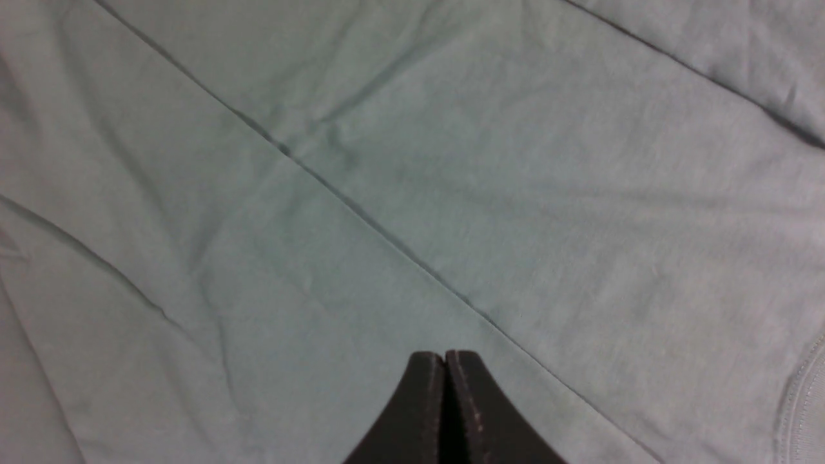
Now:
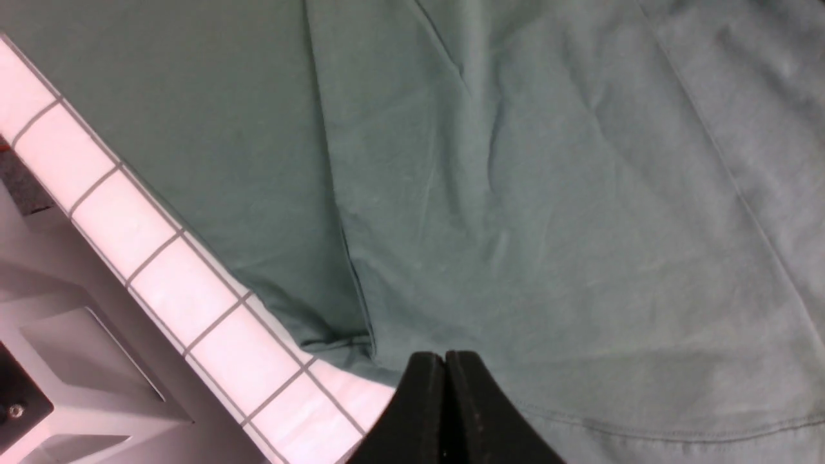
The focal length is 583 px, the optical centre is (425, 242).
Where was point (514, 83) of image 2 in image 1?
[224, 298]
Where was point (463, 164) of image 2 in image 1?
[204, 398]
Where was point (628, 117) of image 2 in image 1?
[344, 287]
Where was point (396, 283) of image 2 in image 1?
out of view
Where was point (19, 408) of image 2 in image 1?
out of view
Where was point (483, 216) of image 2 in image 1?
[242, 444]
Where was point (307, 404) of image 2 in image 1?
out of view
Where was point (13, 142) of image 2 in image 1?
out of view
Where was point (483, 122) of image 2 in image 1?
[208, 348]
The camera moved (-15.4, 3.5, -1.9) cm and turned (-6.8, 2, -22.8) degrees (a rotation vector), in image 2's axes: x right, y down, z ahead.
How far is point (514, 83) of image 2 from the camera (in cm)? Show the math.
Match in image 1: (224, 298)
Lens distortion: small
Without the rotation = (224, 298) rotated by (6.8, -2, 22.8) degrees = (208, 143)
Parallax in x = 208 − 514 = -306 px
Pixels from centre = 208 − 425 = -217 px
Depth = (focal length × move right − pixels from centre × move ahead) / parallax = (583 × (-15.4) − (-217) × (-1.9)) / (-306) = (-8978.2 − 412.3) / (-306) = -9390.5 / (-306) = 30.7 cm
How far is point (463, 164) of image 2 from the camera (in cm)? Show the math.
Match in image 1: (204, 398)
Lens distortion: small
Without the rotation = (204, 398) rotated by (6.8, -2, 22.8) degrees = (155, 229)
Parallax in x = 155 − 463 = -308 px
Pixels from centre = 155 − 425 = -270 px
Depth = (focal length × move right − pixels from centre × move ahead) / parallax = (583 × (-15.4) − (-270) × (-1.9)) / (-308) = (-8978.2 − 513) / (-308) = -9491.2 / (-308) = 30.8 cm
